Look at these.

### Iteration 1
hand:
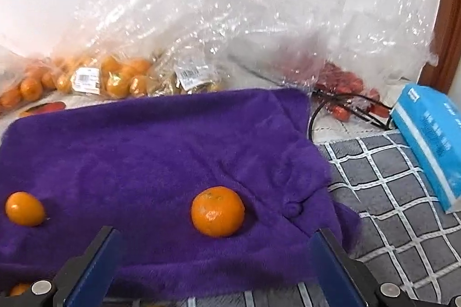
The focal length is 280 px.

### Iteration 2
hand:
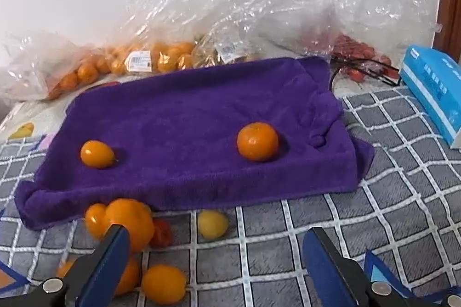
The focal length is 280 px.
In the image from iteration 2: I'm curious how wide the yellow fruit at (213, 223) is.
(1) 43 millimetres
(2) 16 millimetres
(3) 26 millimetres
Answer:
(3) 26 millimetres
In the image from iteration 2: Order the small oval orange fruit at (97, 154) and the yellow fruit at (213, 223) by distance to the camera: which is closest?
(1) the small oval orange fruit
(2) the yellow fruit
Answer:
(2) the yellow fruit
